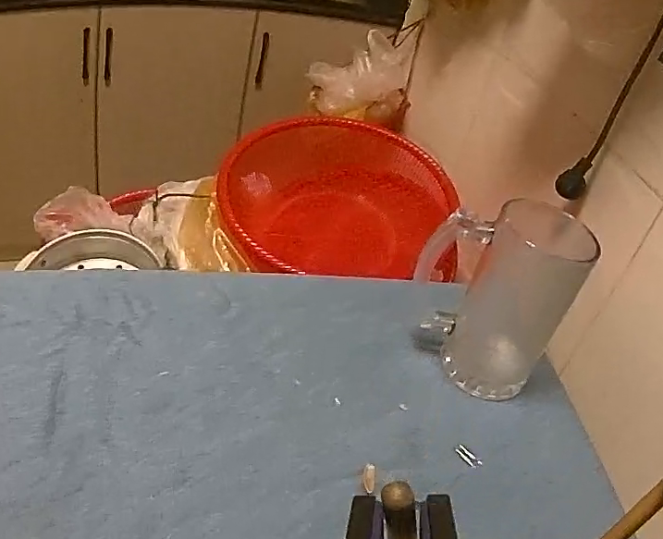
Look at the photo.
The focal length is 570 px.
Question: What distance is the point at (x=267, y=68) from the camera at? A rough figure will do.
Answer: 132 cm

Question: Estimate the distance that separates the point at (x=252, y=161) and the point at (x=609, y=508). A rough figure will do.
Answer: 67 cm

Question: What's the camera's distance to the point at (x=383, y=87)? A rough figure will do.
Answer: 116 cm

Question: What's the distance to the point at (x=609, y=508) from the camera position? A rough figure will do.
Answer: 38 cm

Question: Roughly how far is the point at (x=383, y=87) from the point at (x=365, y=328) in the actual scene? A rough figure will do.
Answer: 80 cm

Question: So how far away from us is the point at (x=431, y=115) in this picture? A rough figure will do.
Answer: 110 cm

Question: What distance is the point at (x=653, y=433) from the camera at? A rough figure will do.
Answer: 49 cm

